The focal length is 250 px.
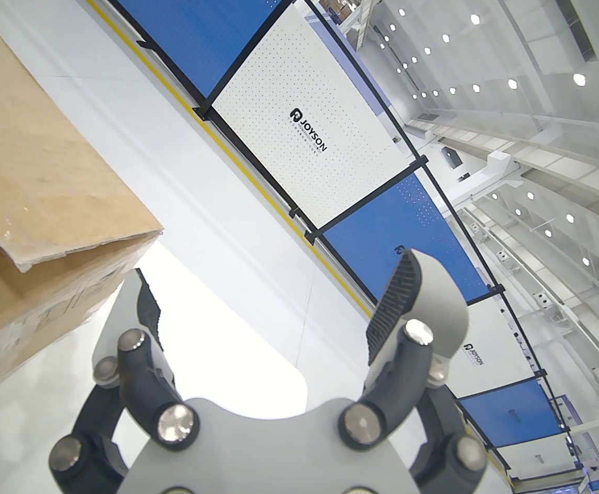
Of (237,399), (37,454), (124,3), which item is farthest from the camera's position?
(124,3)

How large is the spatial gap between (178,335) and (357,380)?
179.1 centimetres

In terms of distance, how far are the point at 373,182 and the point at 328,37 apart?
3.288ft

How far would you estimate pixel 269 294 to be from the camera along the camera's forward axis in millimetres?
1544

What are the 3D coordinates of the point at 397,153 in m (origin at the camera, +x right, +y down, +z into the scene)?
(0.673, -0.630, 1.767)

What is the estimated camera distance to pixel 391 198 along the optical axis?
218.3cm

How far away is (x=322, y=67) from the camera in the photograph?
5.153 feet

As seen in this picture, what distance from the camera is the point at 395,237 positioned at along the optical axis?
2344 millimetres

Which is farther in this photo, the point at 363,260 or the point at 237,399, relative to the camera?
the point at 363,260

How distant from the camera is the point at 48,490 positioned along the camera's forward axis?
167 millimetres

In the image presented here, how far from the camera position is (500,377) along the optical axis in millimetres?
2873

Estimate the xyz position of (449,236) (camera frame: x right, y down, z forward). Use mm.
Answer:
(1295, -64, 2241)

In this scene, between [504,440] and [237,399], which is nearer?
[237,399]

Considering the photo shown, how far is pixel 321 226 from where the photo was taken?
217.4 cm

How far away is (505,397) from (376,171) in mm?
3126

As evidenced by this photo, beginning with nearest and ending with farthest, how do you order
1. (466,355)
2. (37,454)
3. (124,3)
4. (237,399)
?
1. (37,454)
2. (237,399)
3. (124,3)
4. (466,355)

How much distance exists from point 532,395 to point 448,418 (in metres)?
4.16

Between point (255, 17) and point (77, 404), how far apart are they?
6.823 feet

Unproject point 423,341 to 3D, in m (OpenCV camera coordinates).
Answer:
(0.036, 0.029, 0.077)

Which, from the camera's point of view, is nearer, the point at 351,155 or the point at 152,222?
the point at 152,222

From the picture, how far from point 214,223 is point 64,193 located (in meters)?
1.42

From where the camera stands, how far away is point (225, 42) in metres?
1.61

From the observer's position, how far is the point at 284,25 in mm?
1490
